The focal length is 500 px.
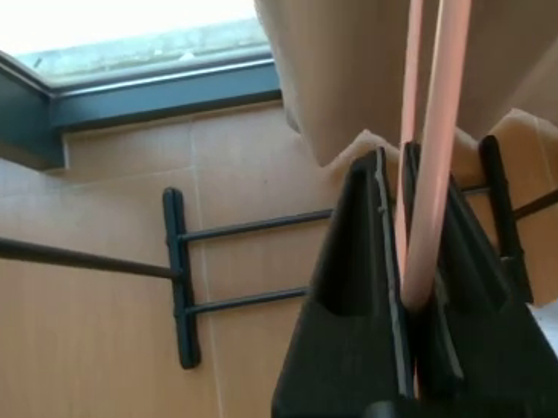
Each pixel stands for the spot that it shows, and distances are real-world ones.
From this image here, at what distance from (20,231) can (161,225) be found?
33.9 centimetres

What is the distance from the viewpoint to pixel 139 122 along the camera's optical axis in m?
1.30

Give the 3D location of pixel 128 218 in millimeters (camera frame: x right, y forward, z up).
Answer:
(-351, 1261, -19)

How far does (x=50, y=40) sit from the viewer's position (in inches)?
44.84

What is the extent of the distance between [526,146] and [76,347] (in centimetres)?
115.1

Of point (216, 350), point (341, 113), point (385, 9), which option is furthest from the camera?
point (216, 350)

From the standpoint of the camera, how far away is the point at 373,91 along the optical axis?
0.93 metres

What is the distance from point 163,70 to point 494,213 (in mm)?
869

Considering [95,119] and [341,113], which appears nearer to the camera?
[341,113]

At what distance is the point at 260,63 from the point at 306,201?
1.187 feet

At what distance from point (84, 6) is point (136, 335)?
27.77 inches

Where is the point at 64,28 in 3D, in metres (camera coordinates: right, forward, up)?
(-0.439, 1.100, 0.379)

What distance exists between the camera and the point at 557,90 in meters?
0.92

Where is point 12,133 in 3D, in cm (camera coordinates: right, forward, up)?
(-54.7, 113.0, 16.1)

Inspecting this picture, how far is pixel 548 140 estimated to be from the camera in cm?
114.3

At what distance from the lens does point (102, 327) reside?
1.21 metres

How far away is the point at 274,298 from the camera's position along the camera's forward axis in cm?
115.4

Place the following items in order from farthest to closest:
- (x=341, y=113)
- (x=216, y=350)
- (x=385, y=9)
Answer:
(x=216, y=350), (x=341, y=113), (x=385, y=9)

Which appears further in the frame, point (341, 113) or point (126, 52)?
point (126, 52)

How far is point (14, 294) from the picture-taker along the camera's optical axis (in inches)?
49.75

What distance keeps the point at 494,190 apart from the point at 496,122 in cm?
17.9

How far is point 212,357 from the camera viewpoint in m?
1.16

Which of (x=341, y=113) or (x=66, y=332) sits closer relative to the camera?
(x=341, y=113)
